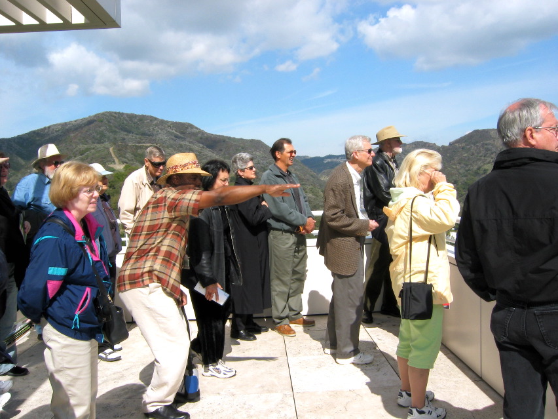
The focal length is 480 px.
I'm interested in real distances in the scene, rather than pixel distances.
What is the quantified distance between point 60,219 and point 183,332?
112 centimetres

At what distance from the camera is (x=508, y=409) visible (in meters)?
2.06

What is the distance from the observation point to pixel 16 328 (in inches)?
195

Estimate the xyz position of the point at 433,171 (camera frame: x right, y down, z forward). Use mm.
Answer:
(990, -244, 3073)

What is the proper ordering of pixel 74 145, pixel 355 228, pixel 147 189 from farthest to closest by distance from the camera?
1. pixel 74 145
2. pixel 147 189
3. pixel 355 228

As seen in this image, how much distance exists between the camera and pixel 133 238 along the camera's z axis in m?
3.10

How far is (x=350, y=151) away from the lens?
4.21m

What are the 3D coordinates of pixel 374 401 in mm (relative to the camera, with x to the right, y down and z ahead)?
(697, 1404, 3502)

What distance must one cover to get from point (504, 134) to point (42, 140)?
58.9m

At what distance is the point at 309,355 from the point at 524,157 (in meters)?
3.01

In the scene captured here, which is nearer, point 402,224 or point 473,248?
point 473,248

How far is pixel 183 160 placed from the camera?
3.21 meters

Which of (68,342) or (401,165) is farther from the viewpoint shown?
(401,165)

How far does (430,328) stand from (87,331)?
2.04 m

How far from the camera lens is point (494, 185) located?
2.07 m

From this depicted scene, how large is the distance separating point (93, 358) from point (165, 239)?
81 cm

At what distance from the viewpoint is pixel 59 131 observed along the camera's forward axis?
2258 inches

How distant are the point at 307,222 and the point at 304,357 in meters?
1.33

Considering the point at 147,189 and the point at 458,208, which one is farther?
the point at 147,189

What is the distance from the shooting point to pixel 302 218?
4.93 metres

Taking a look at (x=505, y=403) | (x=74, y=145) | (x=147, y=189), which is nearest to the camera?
(x=505, y=403)

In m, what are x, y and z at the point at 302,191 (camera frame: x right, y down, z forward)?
(0.27, -0.20, 5.41)

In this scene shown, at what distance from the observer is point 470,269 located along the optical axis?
2.32 m
